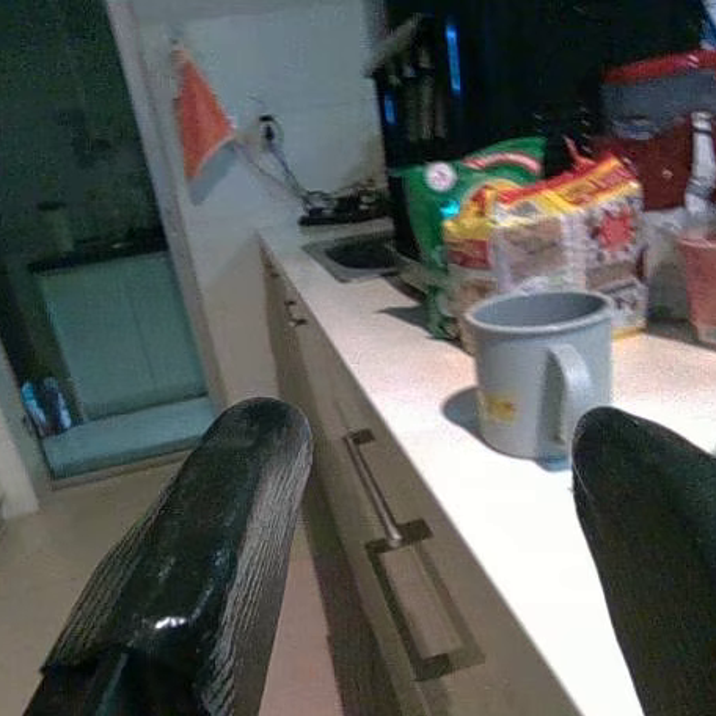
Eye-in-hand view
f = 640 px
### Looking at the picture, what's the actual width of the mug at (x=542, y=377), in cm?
It measures about 7.5 centimeters.

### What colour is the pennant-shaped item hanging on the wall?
It is orange-red.

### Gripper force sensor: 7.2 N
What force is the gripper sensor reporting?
7.2 N

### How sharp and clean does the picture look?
Rather soft and grainy.

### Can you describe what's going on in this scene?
Two dark gripper fingers reach in over a kitchen-like counter with a pale top and drawers below. A grey mug stands on the counter in front of some colourful food packages, with more items behind them. To the left, a doorway opens onto a dim room.

